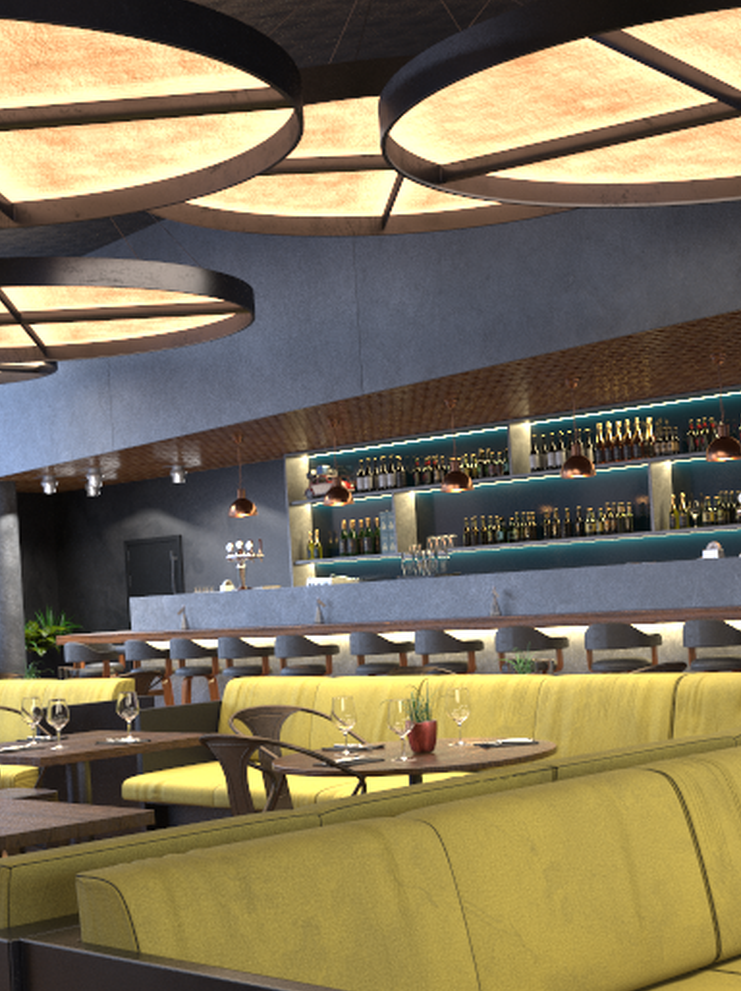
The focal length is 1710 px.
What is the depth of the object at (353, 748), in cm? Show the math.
Opposite edges: (321, 749), (385, 749)
Actual size ≈ 23.4 cm
Size in the image = 385 − 321 = 64 px
Depth = focal length × actual size ÷ size in the image = 1710 × 23.4 ÷ 64 = 625.2 cm
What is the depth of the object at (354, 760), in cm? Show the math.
Opposite edges: (323, 758), (384, 760)
Actual size ≈ 20.9 cm
Size in the image = √((384 − 323)² + (760 − 758)²) = 61 px
Depth = focal length × actual size ÷ size in the image = 1710 × 20.9 ÷ 61 = 585.9 cm
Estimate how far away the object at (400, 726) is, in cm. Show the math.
Opposite edges: (394, 699), (408, 758)
Actual size ≈ 20.8 cm
Size in the image = √((408 − 394)² + (758 − 699)²) = 61 px
Depth = focal length × actual size ÷ size in the image = 1710 × 20.8 ÷ 61 = 583.1 cm
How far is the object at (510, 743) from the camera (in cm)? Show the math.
Opposite edges: (476, 744), (537, 741)
Actual size ≈ 22.0 cm
Size in the image = √((537 − 476)² + (744 − 741)²) = 61 px
Depth = focal length × actual size ÷ size in the image = 1710 × 22.0 ÷ 61 = 616.7 cm
